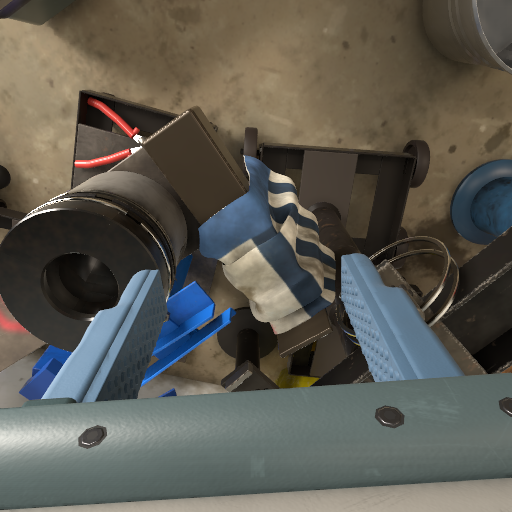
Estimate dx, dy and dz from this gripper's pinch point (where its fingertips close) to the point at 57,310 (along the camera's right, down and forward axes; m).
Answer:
(-0.144, 0.029, 0.131)

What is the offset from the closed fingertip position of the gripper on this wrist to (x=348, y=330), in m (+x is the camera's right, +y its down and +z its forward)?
(0.087, 0.058, 0.207)

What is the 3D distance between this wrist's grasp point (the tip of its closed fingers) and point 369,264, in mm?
47

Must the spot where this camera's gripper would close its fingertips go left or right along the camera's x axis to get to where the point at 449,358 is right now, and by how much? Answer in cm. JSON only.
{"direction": "right", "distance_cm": 4.9}

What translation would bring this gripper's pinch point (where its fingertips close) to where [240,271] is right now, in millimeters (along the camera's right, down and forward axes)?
(-13, 4, 221)

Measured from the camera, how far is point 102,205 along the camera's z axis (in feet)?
0.917

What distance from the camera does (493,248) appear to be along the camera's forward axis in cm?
34.6

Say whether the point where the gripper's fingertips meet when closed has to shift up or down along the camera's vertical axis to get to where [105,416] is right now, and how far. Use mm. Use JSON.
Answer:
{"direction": "down", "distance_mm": 18}

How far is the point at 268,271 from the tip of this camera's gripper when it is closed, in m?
0.225

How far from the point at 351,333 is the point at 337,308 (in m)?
0.048

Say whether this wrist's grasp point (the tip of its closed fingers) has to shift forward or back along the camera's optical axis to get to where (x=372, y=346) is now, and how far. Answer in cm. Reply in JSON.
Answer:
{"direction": "back", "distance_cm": 4.5}

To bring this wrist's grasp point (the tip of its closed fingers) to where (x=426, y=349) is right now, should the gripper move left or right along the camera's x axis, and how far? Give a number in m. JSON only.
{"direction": "right", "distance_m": 0.044}

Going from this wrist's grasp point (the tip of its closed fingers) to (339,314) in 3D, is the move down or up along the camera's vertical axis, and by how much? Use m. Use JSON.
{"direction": "down", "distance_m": 0.047}

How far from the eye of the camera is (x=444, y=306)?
1.079 feet

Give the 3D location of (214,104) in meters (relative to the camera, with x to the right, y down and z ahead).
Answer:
(-0.083, -0.302, 0.799)

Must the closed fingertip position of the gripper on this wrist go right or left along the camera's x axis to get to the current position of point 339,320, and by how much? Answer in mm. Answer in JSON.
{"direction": "right", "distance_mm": 83}

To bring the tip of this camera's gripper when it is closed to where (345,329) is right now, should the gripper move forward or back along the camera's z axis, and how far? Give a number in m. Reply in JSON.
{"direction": "forward", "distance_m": 0.212}

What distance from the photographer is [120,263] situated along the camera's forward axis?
279mm

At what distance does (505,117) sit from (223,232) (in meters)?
0.742
